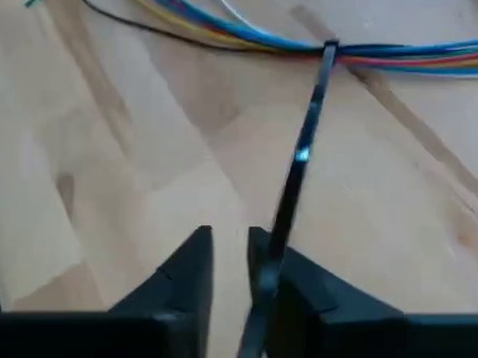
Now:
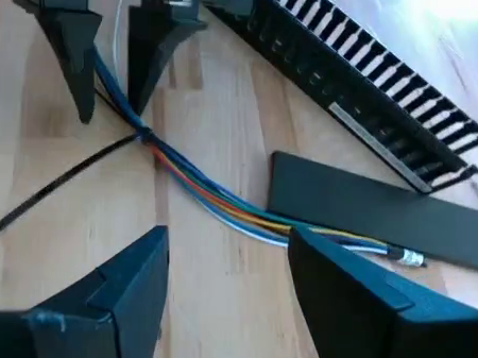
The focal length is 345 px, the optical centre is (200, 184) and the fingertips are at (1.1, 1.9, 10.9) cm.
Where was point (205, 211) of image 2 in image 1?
[448, 80]
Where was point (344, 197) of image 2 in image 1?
out of view
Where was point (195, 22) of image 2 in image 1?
out of view
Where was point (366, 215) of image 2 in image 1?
out of view
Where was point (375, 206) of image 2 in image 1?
out of view
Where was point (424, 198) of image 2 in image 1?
out of view
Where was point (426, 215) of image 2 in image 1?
out of view
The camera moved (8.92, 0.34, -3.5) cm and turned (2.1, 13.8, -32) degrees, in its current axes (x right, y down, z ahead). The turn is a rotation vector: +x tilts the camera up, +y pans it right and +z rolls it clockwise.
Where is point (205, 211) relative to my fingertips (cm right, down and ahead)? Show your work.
Match in image 1: (448, 80)
Lens distortion: small
With the camera's turn undone = (448, 80) rotated by (-2.1, -13.8, 32) degrees = (352, 212)
Shift in x = 352 - 205 = 147 px
Pixels from centre = 352 - 200 = 152 px
Depth = (focal length * move right - pixels from centre * move ahead) / shift = (345 * 8.92 - 152 * (-3.5)) / 147 = (3077.4 - (-532)) / 147 = 3609.4 / 147 = 24.6 cm
Right of the camera = (x - centre x) * depth / focal length = (205 - 200) * 24.6 / 345 = 0.4 cm
Down from the camera = (y - centre y) * depth / focal length = (211 - 184) * 24.6 / 345 = 1.9 cm
Offset = (right, down, depth) - fingertips = (0.4, 1.9, 24.6) - (1.1, 1.9, 10.9) = (-0.7, 0.0, 13.7) cm
Between the fingers? no
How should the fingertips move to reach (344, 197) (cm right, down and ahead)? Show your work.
Match in image 1: out of view, so can't triangulate
Depth: about 26.3 cm
Right of the camera = (x - centre x) * depth / focal length = (344 - 200) * 26.3 / 345 = 11.0 cm
Down from the camera = (y - centre y) * depth / focal length = (197 - 184) * 26.3 / 345 = 1.0 cm
Offset = (right, down, depth) - fingertips = (11.0, 1.0, 26.3) - (1.1, 1.9, 10.9) = (9.9, -0.9, 15.4) cm
Between the fingers? no
